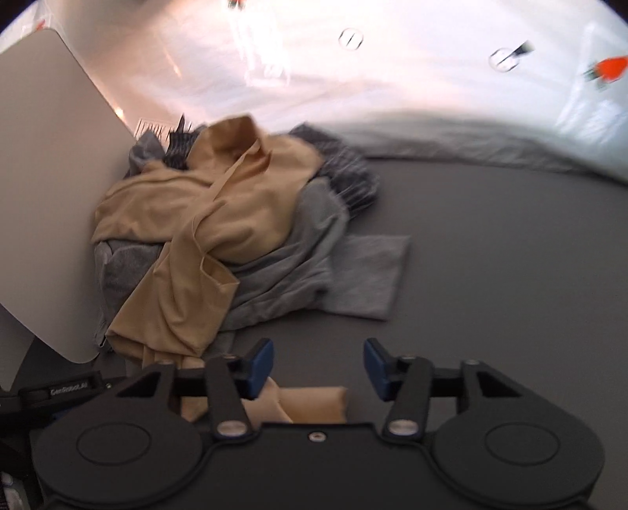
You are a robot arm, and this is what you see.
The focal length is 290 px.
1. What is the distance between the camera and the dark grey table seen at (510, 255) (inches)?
Somewhere near 10.1 inches.
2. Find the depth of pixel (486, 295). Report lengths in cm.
Maybe 24.0 centimetres.
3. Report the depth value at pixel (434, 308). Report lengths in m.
About 0.253 metres.
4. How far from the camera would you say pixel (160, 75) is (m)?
0.378 metres, roughly.
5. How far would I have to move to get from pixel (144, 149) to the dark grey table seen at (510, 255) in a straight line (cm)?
Around 53.7 centimetres.
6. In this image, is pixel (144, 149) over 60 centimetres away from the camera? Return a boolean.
False
